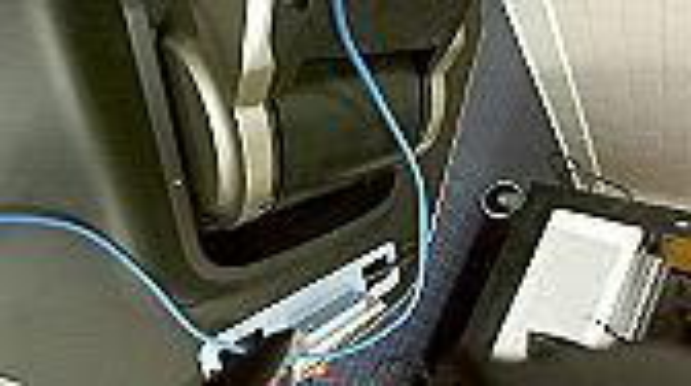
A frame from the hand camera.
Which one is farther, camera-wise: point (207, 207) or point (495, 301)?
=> point (495, 301)
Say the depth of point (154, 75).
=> 19.5 cm
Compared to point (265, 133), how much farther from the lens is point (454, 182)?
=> 95.8 cm
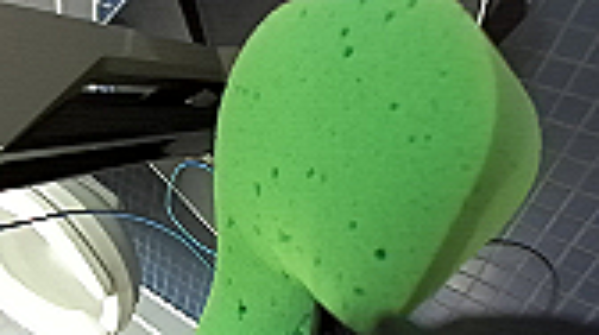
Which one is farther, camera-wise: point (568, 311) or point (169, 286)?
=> point (169, 286)
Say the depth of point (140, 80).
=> 22.0 cm
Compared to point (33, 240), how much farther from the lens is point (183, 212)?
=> 19.9 cm
